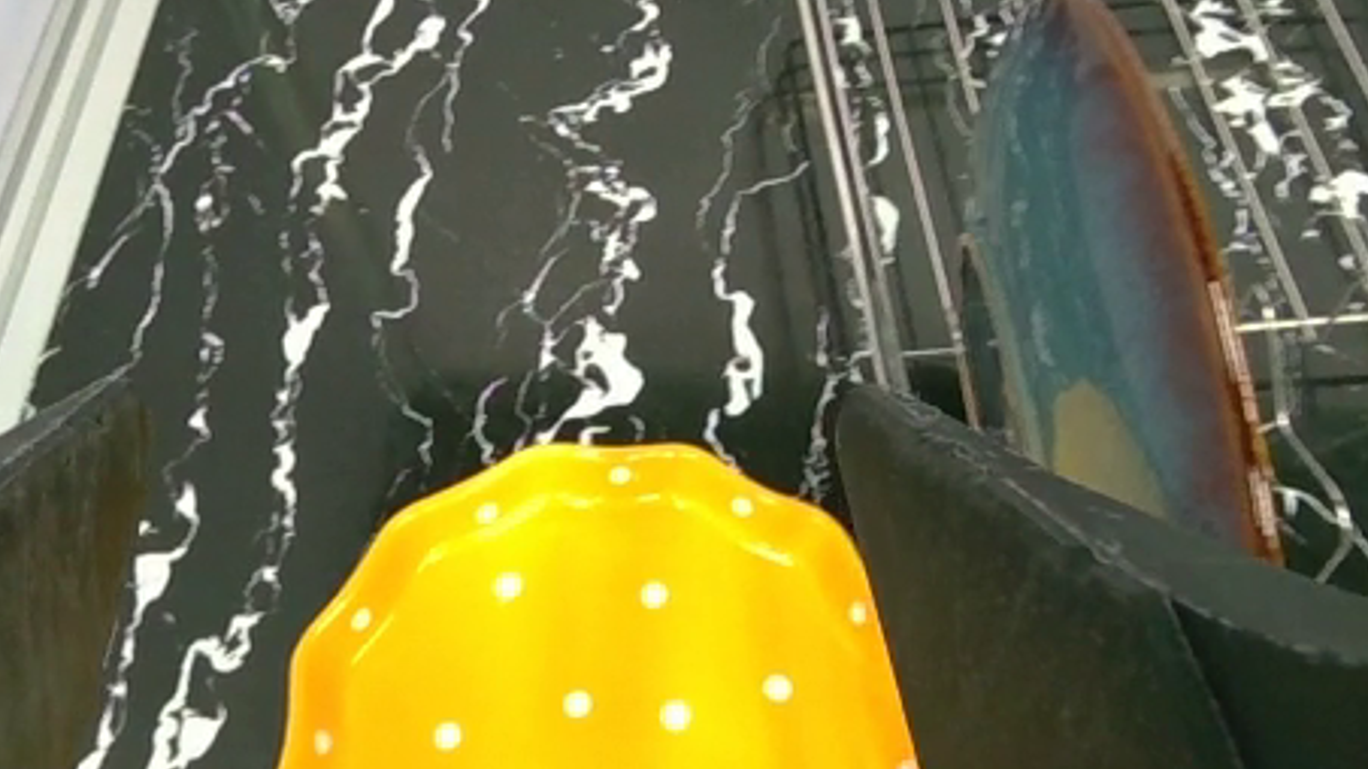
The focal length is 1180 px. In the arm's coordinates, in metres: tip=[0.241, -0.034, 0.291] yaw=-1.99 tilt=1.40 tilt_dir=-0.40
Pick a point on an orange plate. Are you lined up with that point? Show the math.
Orange plate: at (597, 743)
Going straight down, the gripper lands at: (598, 738)
Offset right in the image: about -0.001 m
Offset up in the image: about -0.001 m
Image right, in the arm's axes = (cos(yaw), sin(yaw)) = (cos(-1.99), sin(-1.99)) = (-0.407, -0.913)
Image up, in the arm's axes = (-sin(yaw), cos(yaw)) = (0.913, -0.407)
Move = offset right * image right + offset up * image up = -0.001 * (-0.407, -0.913) + (-0.001) * (0.913, -0.407) = (-0.001, 0.001) m
New position = tip + move = (0.241, -0.034) + (-0.001, 0.001) = (0.240, -0.033) m
Length of the move = sqrt((-0.001)^2 + 0.001^2) = 0.001 m
Lined up (within 0.02 m)? 0.001 < 0.02, so yes
